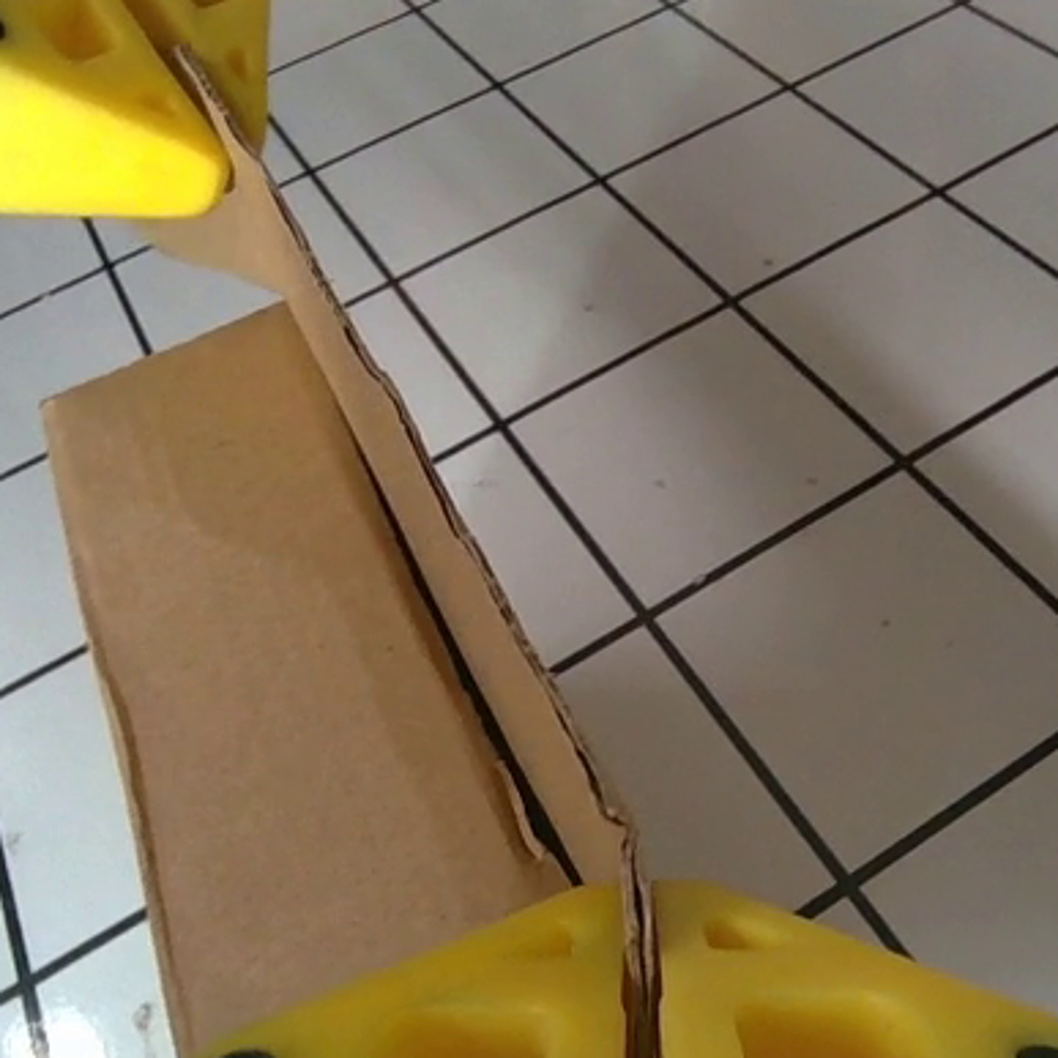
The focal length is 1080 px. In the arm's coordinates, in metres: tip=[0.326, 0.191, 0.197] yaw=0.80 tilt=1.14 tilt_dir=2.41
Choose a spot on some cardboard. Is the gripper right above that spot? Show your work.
Cardboard: pixel (334, 709)
Spot straight below the gripper: below the image
Offset right in the image ≈ -0.041 m
Offset up in the image ≈ 0.039 m
Image right, in the arm's axes = (cos(yaw), sin(yaw)) = (cos(0.80), sin(0.80)) = (0.697, 0.717)
Image up, in the arm's axes = (-sin(yaw), cos(yaw)) = (-0.717, 0.697)
Move = offset right × image right + offset up × image up = -0.041 × (0.697, 0.717) + 0.039 × (-0.717, 0.697) = (-0.057, -0.002) m
Target = tip + move = (0.326, 0.191) + (-0.057, -0.002) = (0.269, 0.189) m
Distance to move = √((-0.057)² + (-0.002)²) = 0.057 m
Lined up (within 0.02 m)? 0.057 ≥ 0.02, so no
